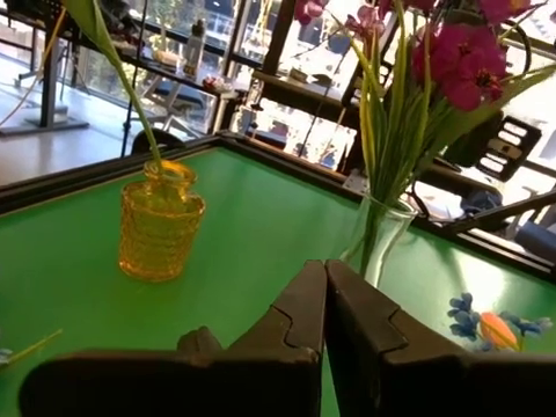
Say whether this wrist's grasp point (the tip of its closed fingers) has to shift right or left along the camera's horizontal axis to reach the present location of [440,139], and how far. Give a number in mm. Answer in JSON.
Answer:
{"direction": "right", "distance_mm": 117}

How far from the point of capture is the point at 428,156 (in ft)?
1.01

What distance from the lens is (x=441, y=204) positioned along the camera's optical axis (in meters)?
0.84

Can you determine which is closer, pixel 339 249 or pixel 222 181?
pixel 339 249

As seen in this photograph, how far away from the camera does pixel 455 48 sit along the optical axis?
256mm

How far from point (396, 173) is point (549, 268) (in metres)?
0.61

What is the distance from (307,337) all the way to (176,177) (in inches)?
11.63

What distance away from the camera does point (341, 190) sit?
0.77 metres

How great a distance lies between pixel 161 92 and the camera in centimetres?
325.3

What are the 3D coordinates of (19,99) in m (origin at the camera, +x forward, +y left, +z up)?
(3.345, 2.276, 0.963)

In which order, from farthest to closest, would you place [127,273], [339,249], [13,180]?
[13,180] → [339,249] → [127,273]

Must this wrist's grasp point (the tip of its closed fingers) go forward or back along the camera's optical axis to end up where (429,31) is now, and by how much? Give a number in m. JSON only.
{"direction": "forward", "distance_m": 0.150}

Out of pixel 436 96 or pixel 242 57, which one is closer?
pixel 436 96

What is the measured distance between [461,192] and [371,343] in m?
1.18

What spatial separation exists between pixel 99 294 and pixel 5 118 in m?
3.29

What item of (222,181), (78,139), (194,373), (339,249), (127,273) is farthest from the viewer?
(78,139)

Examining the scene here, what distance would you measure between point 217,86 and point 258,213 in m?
1.75

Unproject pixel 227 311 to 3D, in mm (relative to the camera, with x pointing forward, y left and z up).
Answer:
(350, 47, -95)

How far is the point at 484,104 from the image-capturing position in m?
0.27

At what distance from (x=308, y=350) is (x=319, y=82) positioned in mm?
1245

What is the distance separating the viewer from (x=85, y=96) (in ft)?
12.22

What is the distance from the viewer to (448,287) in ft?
1.78

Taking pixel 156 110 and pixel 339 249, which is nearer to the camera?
pixel 339 249

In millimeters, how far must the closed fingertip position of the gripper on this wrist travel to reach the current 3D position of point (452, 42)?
226

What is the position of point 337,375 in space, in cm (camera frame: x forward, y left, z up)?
(8.4, -1.3, -3.8)

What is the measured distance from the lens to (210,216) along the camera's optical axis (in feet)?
1.70

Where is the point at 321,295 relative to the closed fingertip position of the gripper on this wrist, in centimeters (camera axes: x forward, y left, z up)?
(-3.0, 0.4, 0.2)
